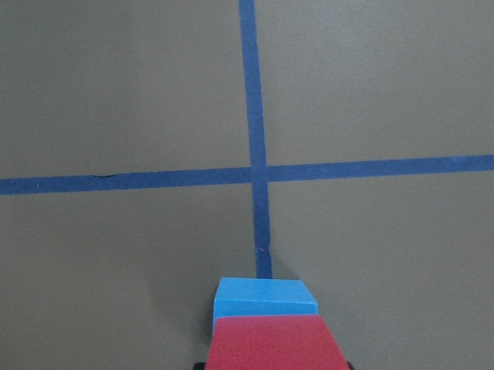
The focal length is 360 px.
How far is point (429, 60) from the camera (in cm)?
22.9
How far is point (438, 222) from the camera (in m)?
0.225
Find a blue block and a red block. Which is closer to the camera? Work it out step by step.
Blue block: pixel (272, 290), depth ≈ 19.4 cm
Red block: pixel (297, 342), depth ≈ 14.8 cm
Comparison: 14.8 < 19.4
Answer: red block
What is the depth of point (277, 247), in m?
0.224
